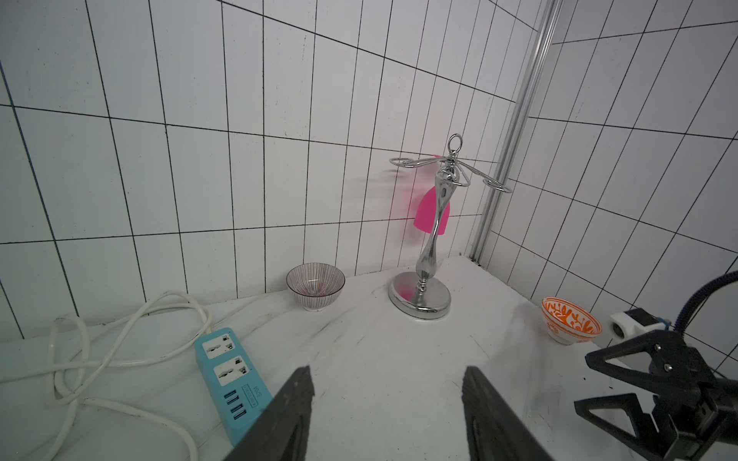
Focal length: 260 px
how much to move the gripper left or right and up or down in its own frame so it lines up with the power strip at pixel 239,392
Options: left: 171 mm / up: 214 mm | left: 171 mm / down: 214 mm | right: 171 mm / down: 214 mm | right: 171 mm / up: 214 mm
left: 171 mm / down: 214 mm

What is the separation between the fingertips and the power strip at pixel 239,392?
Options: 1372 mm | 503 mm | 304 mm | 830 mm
304 mm

